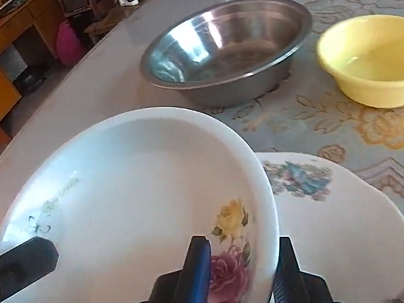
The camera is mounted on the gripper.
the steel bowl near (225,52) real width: 6.2 in.
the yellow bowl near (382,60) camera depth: 11.8 in.
